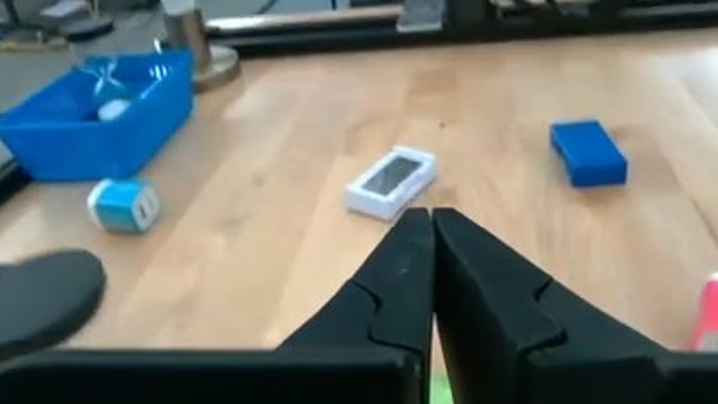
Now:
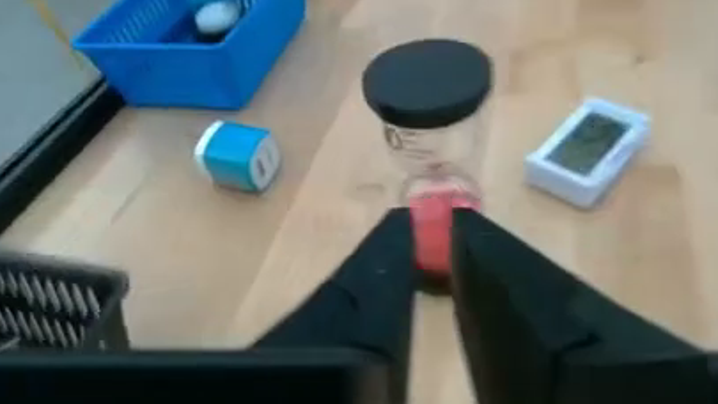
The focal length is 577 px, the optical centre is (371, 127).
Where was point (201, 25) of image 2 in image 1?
[101, 116]
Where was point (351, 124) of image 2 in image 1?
[223, 180]
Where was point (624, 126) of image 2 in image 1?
[418, 163]
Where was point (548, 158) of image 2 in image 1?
[362, 187]
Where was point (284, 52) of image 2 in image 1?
[173, 136]
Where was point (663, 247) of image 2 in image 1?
hidden
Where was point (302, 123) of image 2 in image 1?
[182, 184]
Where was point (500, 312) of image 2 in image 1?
on the gripper
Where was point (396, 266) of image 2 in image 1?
on the gripper
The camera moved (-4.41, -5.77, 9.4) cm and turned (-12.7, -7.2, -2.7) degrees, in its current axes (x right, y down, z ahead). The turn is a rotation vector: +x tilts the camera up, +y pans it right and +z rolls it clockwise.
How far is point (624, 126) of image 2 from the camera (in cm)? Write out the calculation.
Match in image 1: (418, 163)
Lens distortion: small
With the camera's turn undone = (418, 163) rotated by (12.7, 7.2, 2.7) degrees = (495, 38)
Parallax in x = 495 − 624 = -129 px
Pixels from centre = 495 − 371 = 124 px
Depth = (focal length × move right − pixels from centre × move ahead) / parallax = (577 × (-4.41) − 124 × 9.4) / (-129) = (-2544.57 − 1165.6) / (-129) = -3710.17 / (-129) = 28.8 cm
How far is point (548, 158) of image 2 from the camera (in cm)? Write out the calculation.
Match in image 1: (362, 187)
Lens distortion: small
With the camera's turn undone = (362, 187) rotated by (12.7, 7.2, 2.7) degrees = (435, 60)
Parallax in x = 435 − 548 = -113 px
Pixels from centre = 435 − 371 = 64 px
Depth = (focal length × move right − pixels from centre × move ahead) / parallax = (577 × (-4.41) − 64 × 9.4) / (-113) = (-2544.57 − 601.6) / (-113) = -3146.17 / (-113) = 27.8 cm
